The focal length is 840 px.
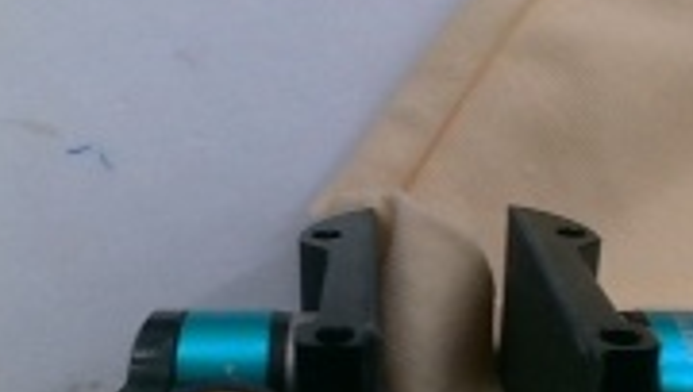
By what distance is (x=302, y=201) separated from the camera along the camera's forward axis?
0.121 metres

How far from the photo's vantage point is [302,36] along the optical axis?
13.5cm

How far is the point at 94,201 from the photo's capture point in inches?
4.74

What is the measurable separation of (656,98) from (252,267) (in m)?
0.059

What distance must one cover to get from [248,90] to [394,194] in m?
0.037

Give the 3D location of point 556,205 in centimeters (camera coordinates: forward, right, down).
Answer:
(10.5, 2.6, 0.1)

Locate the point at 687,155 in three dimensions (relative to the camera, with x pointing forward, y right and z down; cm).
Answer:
(11.6, 4.8, -0.6)

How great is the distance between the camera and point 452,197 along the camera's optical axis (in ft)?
0.345

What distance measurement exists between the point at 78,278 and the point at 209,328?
1.58 inches

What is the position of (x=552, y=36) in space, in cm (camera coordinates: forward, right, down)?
(11.1, 2.7, -2.1)

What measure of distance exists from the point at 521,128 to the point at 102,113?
62 millimetres

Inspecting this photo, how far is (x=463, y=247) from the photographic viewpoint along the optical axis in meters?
0.096

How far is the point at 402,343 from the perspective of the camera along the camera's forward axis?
0.093m

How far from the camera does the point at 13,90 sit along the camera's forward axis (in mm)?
129

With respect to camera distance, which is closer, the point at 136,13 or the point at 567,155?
the point at 567,155

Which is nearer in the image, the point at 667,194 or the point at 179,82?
the point at 667,194

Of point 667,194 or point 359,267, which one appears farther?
point 667,194

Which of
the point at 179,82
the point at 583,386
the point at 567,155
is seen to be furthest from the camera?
the point at 179,82

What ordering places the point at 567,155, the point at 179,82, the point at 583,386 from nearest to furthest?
1. the point at 583,386
2. the point at 567,155
3. the point at 179,82

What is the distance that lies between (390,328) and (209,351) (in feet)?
0.075

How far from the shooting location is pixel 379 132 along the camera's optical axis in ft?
0.386

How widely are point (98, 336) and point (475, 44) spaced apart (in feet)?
0.213

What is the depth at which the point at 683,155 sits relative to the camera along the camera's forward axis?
113mm
